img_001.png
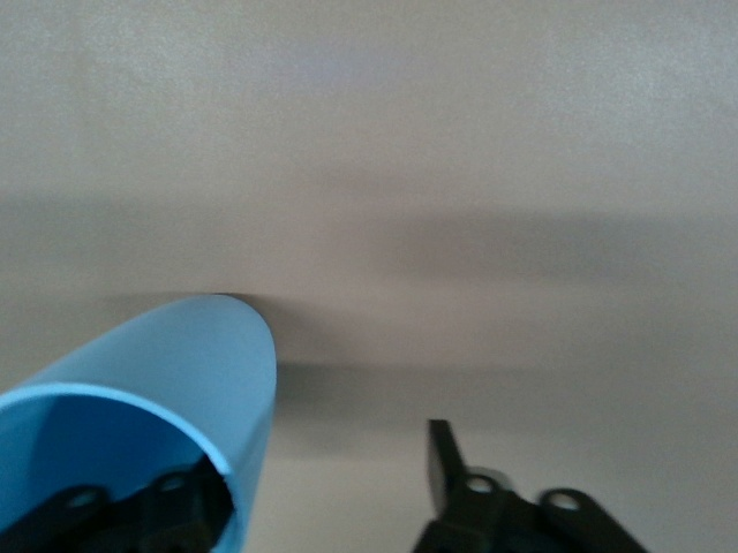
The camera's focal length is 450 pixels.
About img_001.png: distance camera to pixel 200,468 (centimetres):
12.3
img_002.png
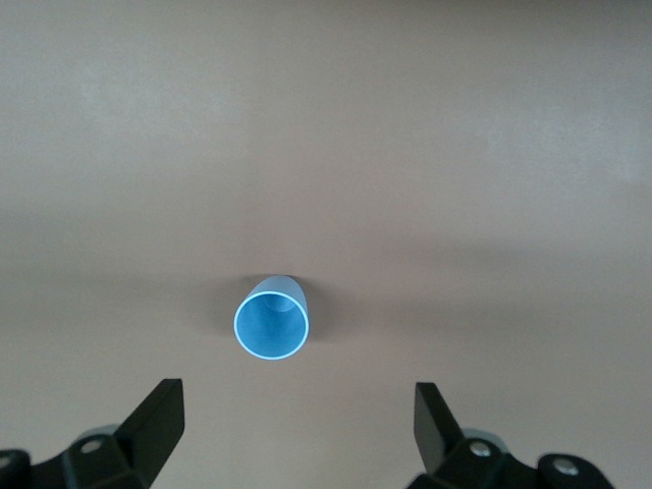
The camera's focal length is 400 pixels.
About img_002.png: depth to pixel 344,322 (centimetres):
52.9
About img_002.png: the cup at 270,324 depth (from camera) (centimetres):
49.0
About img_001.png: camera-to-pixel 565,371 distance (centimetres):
22.1
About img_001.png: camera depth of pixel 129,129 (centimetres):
18.8
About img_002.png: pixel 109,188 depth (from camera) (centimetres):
48.9
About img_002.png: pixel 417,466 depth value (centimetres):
57.5
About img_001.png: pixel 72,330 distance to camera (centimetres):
21.3
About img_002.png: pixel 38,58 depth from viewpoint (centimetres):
45.8
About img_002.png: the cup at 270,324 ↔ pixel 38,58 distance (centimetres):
41.6
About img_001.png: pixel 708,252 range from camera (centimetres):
20.5
